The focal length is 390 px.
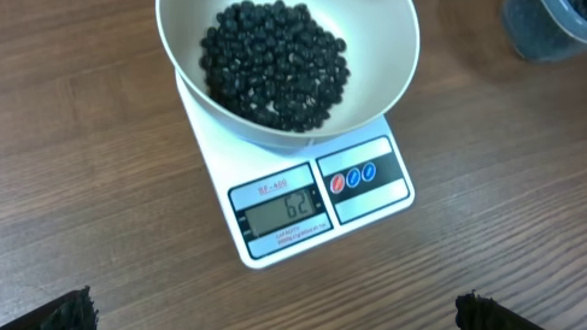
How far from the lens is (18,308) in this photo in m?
0.25

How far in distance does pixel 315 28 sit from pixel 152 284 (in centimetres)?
22.9

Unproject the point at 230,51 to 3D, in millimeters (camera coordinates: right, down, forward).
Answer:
(-46, -83, 289)

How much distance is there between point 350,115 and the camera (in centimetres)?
29.2

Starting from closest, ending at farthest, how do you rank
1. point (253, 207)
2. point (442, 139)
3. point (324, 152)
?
point (253, 207) < point (324, 152) < point (442, 139)

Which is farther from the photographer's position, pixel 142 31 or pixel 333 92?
pixel 142 31

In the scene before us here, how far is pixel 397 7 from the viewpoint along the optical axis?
0.904ft

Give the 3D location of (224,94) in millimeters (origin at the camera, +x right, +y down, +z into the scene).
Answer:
(-49, -50, 279)

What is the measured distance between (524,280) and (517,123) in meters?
0.15

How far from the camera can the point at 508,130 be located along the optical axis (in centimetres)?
38.4

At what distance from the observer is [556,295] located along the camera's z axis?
13.44 inches

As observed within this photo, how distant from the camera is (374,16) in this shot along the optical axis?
296 mm

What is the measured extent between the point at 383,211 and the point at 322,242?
5.5cm

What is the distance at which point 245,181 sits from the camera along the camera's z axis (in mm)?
289

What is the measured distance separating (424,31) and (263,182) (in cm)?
23.9

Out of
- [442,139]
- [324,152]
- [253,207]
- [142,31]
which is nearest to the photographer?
[253,207]

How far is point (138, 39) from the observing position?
0.33 meters

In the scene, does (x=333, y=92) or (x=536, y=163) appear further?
(x=536, y=163)

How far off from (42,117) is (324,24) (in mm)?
233

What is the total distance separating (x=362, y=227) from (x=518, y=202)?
158 millimetres

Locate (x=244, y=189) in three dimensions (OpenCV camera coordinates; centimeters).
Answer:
(-3.6, 1.8, 28.7)

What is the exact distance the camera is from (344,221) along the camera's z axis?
30.2cm

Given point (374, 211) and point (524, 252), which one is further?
point (524, 252)
